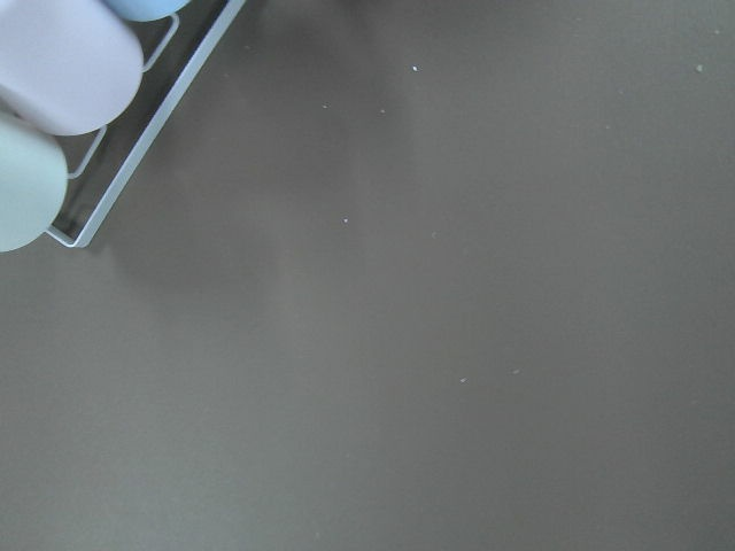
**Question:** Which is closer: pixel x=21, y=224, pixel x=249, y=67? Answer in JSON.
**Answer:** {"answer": "pixel x=21, y=224"}

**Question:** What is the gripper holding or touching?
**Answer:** Nothing that can be seen

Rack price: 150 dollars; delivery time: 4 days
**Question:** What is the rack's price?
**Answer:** The rack's price is 150 dollars.

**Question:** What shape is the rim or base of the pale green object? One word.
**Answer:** Round

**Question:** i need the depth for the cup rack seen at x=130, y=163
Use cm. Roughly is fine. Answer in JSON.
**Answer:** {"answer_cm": 36}

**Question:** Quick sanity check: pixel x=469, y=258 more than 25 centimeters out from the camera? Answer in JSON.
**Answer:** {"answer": true}

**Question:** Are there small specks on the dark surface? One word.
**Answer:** Yes

